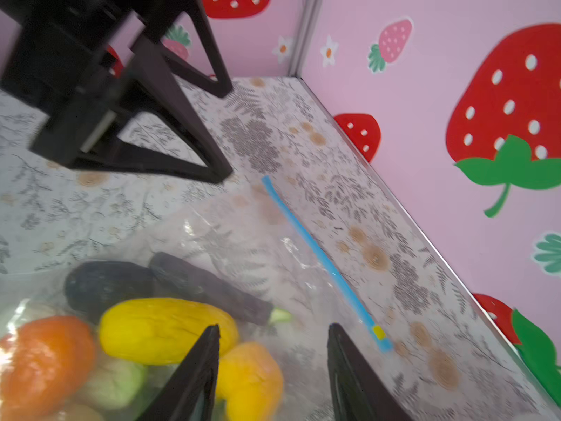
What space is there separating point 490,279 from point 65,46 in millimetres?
530

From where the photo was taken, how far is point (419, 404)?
277 mm

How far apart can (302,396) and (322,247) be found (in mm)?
174

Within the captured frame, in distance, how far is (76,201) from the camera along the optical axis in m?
0.304

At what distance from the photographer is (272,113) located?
1.722 feet

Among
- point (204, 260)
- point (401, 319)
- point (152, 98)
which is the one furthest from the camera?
point (401, 319)

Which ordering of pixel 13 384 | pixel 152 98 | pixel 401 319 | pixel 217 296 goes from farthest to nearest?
pixel 401 319
pixel 217 296
pixel 13 384
pixel 152 98

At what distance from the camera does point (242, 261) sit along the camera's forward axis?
0.317 metres

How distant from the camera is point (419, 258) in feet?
1.303

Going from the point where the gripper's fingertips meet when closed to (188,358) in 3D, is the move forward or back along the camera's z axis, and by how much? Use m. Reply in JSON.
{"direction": "back", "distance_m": 0.020}

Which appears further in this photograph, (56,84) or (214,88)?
(214,88)

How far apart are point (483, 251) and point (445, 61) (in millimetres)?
287

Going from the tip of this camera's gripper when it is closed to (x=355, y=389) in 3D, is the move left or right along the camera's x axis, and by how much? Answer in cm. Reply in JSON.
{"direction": "right", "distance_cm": 2.4}

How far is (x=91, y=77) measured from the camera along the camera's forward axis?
0.088 m

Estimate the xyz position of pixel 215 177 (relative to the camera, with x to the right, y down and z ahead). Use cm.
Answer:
(-4.1, -2.0, 14.6)

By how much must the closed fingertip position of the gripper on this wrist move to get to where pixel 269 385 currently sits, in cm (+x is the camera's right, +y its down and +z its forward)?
(-0.6, 8.9, 10.6)

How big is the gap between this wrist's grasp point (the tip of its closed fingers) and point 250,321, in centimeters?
20.1

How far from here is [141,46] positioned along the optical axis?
8.4 cm

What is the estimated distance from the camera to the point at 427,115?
1.362 feet

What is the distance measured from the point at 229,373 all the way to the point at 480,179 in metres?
0.421

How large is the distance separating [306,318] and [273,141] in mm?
313

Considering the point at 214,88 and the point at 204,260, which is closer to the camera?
the point at 214,88

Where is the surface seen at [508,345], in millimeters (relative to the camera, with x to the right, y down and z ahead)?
(335, 185, 362)

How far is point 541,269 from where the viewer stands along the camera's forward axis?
1.077 ft

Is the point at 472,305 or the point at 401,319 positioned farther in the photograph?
the point at 472,305

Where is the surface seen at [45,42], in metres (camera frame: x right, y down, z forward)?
(-0.090, -0.060, 0.086)

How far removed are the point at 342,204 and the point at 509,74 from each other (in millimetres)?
271
